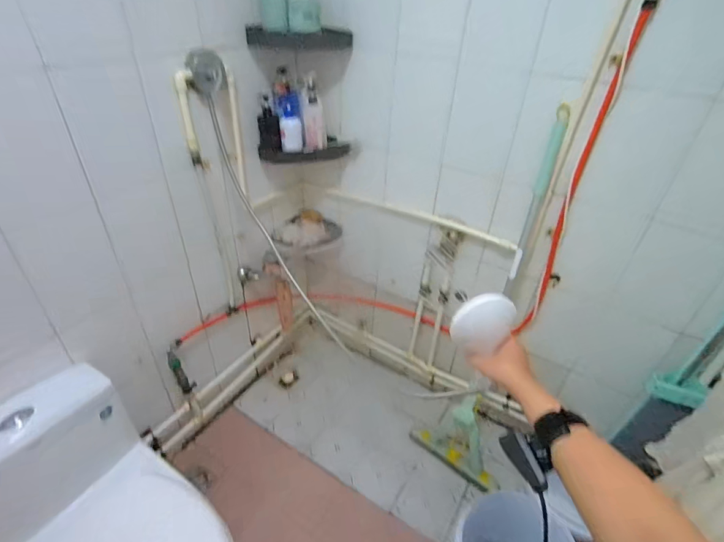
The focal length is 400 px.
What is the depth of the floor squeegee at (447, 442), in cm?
148.6
